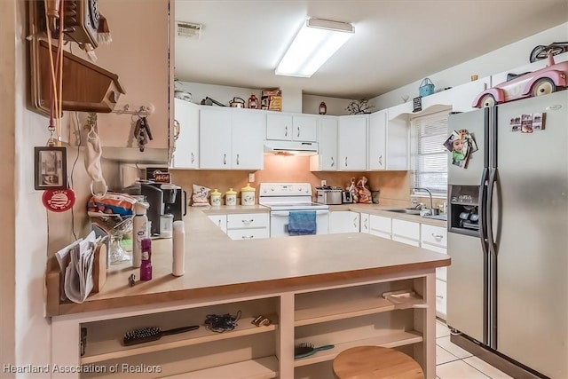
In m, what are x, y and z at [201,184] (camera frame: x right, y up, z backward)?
(-1.09, 0.07, -4.09)

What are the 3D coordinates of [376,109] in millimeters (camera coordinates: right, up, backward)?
(1357, 1169, -4566)

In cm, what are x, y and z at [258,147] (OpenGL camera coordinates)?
(-32, 54, -400)

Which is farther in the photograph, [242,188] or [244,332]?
[242,188]

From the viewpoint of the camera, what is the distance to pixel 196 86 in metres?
3.97

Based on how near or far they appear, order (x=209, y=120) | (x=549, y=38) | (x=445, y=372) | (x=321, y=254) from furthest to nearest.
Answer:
(x=209, y=120) → (x=549, y=38) → (x=445, y=372) → (x=321, y=254)

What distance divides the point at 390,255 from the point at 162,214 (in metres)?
1.42

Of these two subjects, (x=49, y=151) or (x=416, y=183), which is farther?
(x=416, y=183)

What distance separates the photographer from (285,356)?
3.77 ft

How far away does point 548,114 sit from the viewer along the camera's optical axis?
6.19ft

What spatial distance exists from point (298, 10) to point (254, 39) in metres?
0.61

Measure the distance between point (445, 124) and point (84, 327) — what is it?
3778 mm

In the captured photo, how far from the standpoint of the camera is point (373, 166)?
420cm

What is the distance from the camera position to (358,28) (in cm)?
253

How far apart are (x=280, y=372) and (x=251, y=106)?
3475 mm

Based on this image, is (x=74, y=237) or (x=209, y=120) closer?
(x=74, y=237)

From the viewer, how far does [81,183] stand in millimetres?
1206

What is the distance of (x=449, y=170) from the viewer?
2.56 metres

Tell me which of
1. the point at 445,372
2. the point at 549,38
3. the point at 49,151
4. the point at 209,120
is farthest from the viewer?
the point at 209,120

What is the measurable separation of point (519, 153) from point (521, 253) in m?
0.65

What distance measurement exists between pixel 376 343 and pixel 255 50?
2632 millimetres

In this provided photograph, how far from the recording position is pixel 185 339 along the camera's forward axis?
1.07 metres

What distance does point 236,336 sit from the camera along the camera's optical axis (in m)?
1.18
